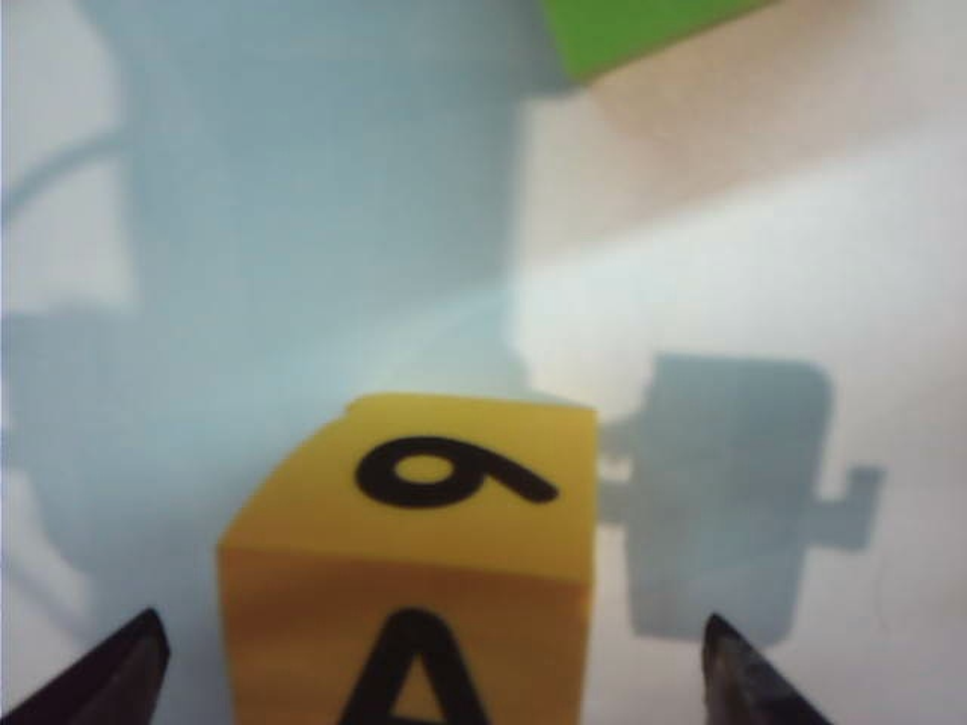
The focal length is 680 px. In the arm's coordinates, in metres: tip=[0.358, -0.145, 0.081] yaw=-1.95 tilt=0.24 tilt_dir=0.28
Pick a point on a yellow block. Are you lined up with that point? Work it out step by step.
Yellow block: at (410, 561)
Where the gripper would land: (429, 638)
Offset right in the picture: about -0.001 m
Offset up in the picture: about 0.016 m
Picture right, in the arm's axes = (cos(yaw), sin(yaw)) = (cos(-1.95), sin(-1.95)) = (-0.370, -0.929)
Picture up, in the arm's axes = (-sin(yaw), cos(yaw)) = (0.929, -0.370)
Move = offset right * picture right + offset up * picture up = -0.001 * (-0.370, -0.929) + 0.016 * (0.929, -0.370) = (0.015, -0.005) m
Goal = tip + move = (0.358, -0.145) + (0.015, -0.005) = (0.373, -0.150) m
Length of the move = sqrt(0.015^2 + (-0.005)^2) = 0.016 m
Lined up (within 0.02 m)? 0.016 < 0.02, so yes
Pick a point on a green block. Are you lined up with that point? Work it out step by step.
Green block: at (635, 30)
Where the gripper would land: (429, 638)
Offset right in the picture: about 0.022 m
Offset up in the picture: about 0.075 m
Picture right, in the arm's axes = (cos(yaw), sin(yaw)) = (cos(-1.95), sin(-1.95)) = (-0.370, -0.929)
Picture up, in the arm's axes = (-sin(yaw), cos(yaw)) = (0.929, -0.370)
Move = offset right * picture right + offset up * picture up = 0.022 * (-0.370, -0.929) + 0.075 * (0.929, -0.370) = (0.062, -0.048) m
Goal = tip + move = (0.358, -0.145) + (0.062, -0.048) = (0.420, -0.193) m
Length of the move = sqrt(0.062^2 + (-0.048)^2) = 0.078 m
Lined up (within 0.02 m)? 0.078 >= 0.02, so no
